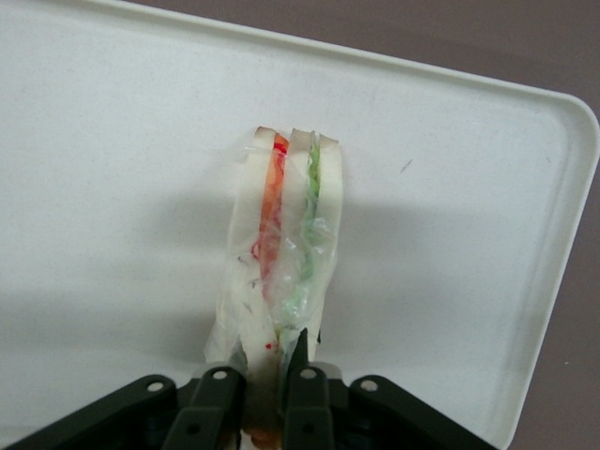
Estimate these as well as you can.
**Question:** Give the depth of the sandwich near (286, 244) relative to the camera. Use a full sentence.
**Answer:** The estimated depth of the sandwich near (286, 244) from the camera is 14.1cm.

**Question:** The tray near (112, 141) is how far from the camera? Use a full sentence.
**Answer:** The image puts the tray near (112, 141) at a depth of 19.3cm.

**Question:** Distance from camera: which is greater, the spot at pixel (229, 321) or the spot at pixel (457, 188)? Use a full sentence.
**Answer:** Of the spot at pixel (229, 321) and the spot at pixel (457, 188), the one farther from the camera is the spot at pixel (457, 188).

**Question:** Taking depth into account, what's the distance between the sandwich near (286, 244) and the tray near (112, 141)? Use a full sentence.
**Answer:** The tray near (112, 141) lies at a distance from the sandwich near (286, 244) of about 12.0cm.

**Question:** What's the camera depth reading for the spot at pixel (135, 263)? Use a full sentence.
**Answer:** The distance between the lens and the spot at pixel (135, 263) is 20.8cm.

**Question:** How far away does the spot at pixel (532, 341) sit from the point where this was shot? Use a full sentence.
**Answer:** From where the picture was taken, the spot at pixel (532, 341) is about 25.0cm away.

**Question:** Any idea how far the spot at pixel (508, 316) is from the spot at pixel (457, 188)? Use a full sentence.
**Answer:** Taking depth into account, the spot at pixel (508, 316) and the spot at pixel (457, 188) are 9.8cm apart.

